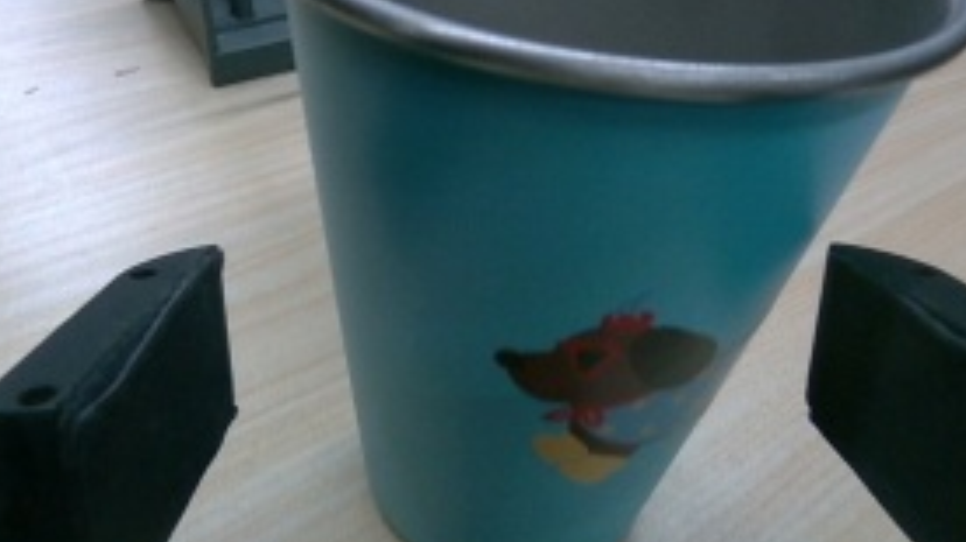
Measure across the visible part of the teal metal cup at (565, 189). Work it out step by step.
Actual size ≈ 6.8 cm
Edges: (326, 239), (878, 126)
Apparent size = √((878 − 326)² + (239 − 126)²) = 563 px
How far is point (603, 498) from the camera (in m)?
0.121
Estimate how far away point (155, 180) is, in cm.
23.1
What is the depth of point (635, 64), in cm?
6.5
